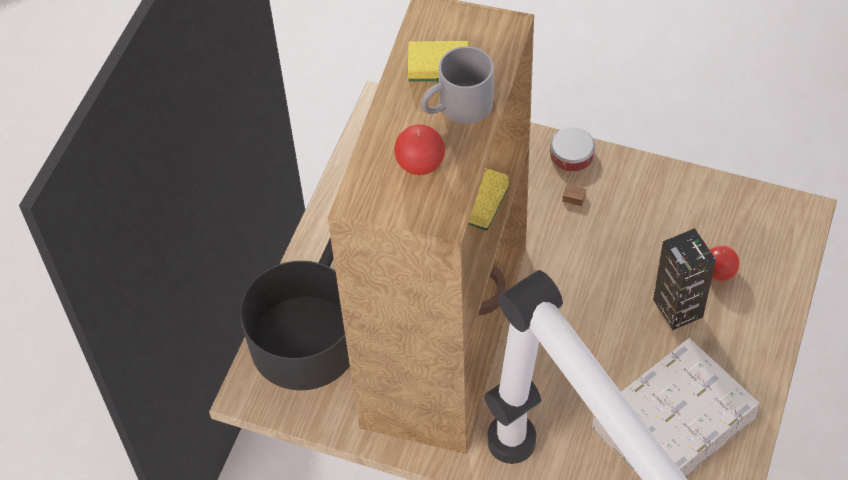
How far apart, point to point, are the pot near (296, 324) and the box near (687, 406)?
2.3 ft
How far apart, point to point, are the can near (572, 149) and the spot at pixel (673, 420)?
2.0 ft
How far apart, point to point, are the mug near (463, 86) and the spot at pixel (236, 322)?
4.1 ft
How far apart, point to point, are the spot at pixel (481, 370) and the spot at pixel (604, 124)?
4.8 ft
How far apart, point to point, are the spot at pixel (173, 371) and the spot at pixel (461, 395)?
2.6 ft
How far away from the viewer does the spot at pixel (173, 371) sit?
10.1 ft
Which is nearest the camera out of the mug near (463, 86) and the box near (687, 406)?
the mug
